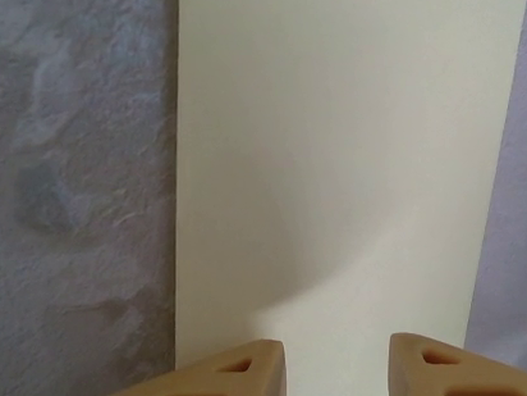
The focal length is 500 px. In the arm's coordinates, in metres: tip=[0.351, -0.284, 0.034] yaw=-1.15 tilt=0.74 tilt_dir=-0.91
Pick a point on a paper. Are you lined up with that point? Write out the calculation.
Paper: pixel (347, 127)
Spot straight below the gripper: (281, 319)
Offset right in the picture ≈ 0.017 m
Offset up in the picture ≈ 0.040 m
Picture right, in the arm's axes = (cos(yaw), sin(yaw)) = (cos(-1.15), sin(-1.15)) = (0.408, -0.913)
Picture up, in the arm's axes = (-sin(yaw), cos(yaw)) = (0.913, 0.408)
Move = offset right × picture right + offset up × picture up = 0.017 × (0.408, -0.913) + 0.040 × (0.913, 0.408) = (0.043, 0.001) m
Target = tip + move = (0.351, -0.284) + (0.043, 0.001) = (0.394, -0.283) m
Distance to move = √(0.043² + 0.001²) = 0.043 m
Lined up (within 0.02 m)? 0.043 ≥ 0.02, so no
